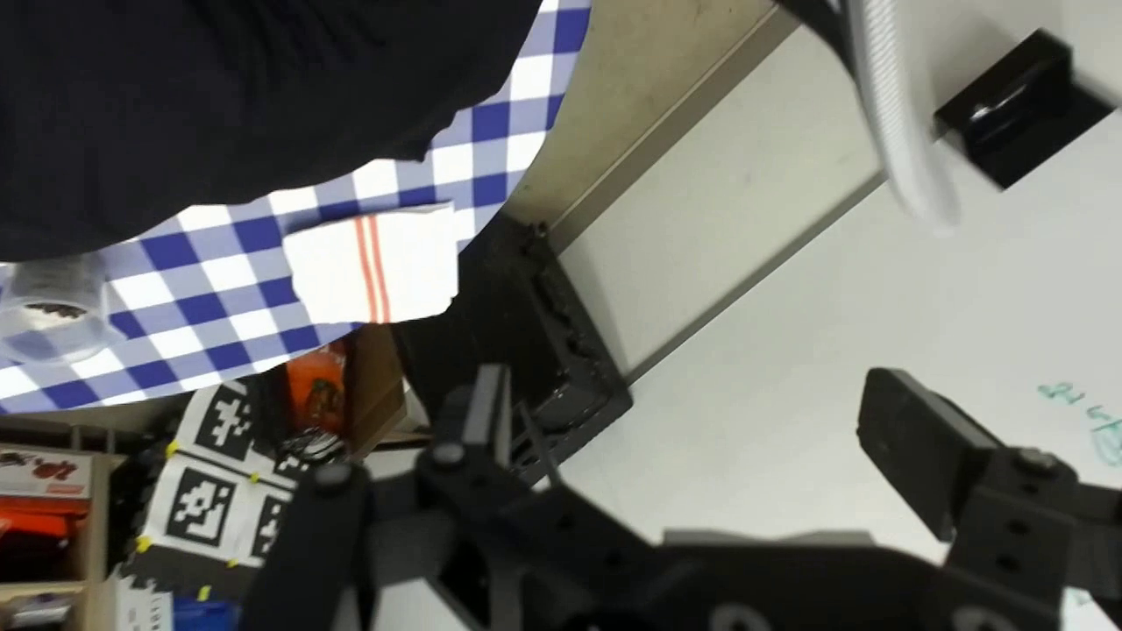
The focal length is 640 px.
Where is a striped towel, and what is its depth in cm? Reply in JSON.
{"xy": [372, 264], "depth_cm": 70.2}
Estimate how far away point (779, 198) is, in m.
1.39
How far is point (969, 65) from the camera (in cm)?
122.0
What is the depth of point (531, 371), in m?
1.37
